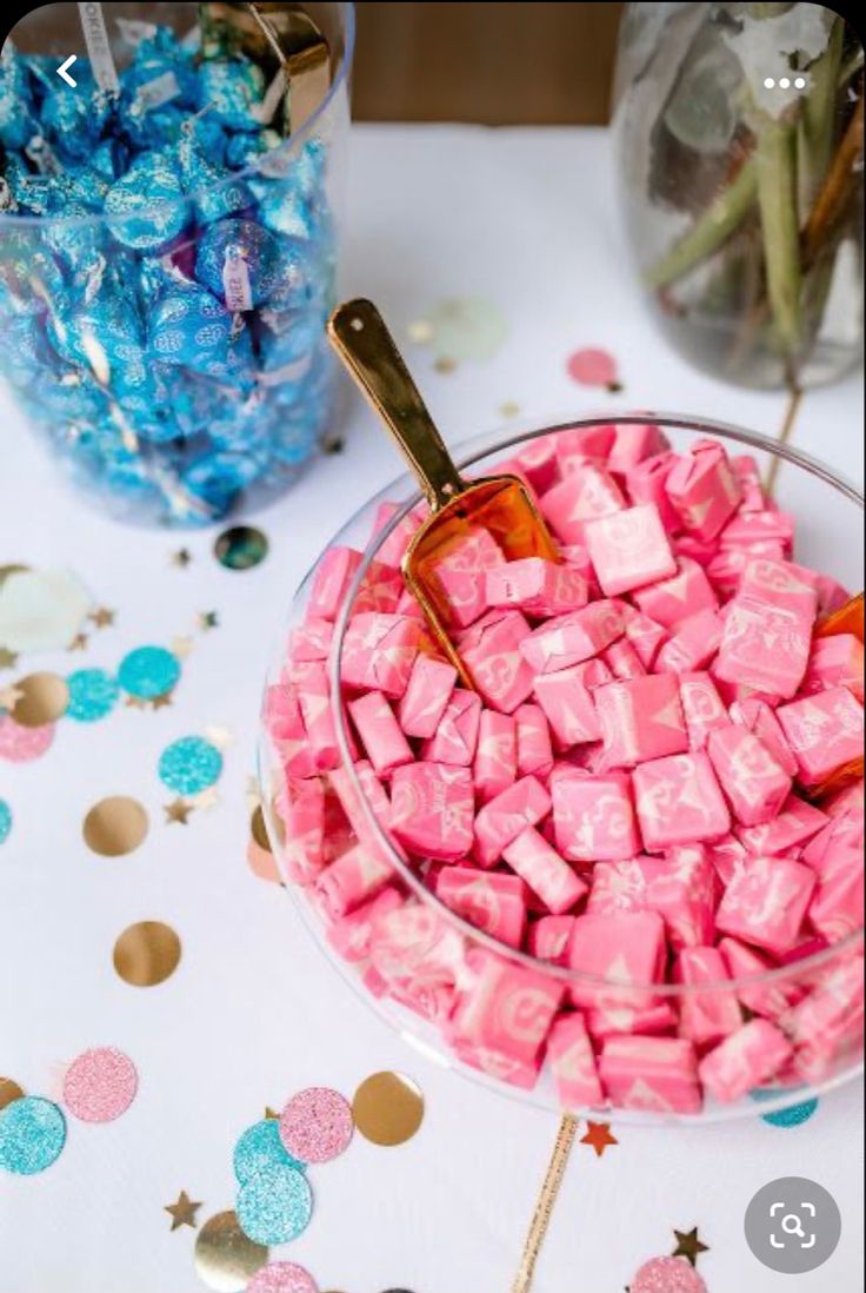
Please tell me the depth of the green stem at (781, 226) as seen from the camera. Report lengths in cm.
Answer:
67 centimeters
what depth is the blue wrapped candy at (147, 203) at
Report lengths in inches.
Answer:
24 inches
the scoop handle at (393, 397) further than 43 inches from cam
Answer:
No
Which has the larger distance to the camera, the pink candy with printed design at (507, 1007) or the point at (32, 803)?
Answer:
The point at (32, 803)
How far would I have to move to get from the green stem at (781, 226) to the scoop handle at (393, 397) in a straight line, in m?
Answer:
0.15 meters
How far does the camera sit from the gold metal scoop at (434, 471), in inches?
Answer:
24 inches
